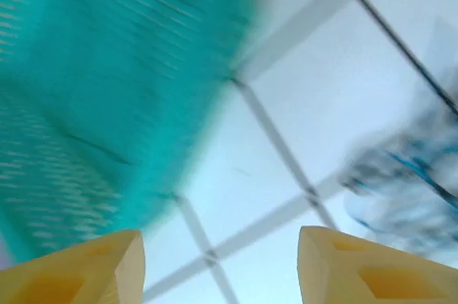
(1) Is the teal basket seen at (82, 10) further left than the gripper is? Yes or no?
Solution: Yes
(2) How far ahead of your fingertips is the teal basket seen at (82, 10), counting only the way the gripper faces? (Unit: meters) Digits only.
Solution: 0.336
